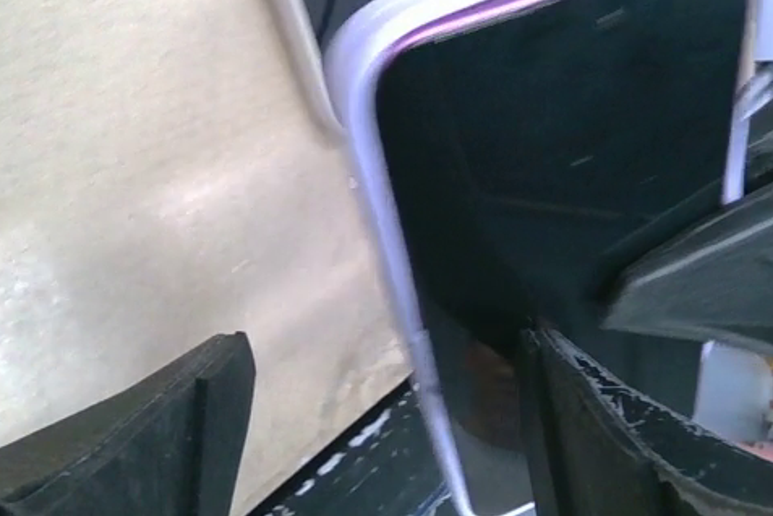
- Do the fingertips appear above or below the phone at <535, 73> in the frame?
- below
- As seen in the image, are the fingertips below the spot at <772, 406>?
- no
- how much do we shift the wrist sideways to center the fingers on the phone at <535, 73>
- 25 millimeters right
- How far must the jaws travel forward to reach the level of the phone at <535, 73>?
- about 9 millimeters
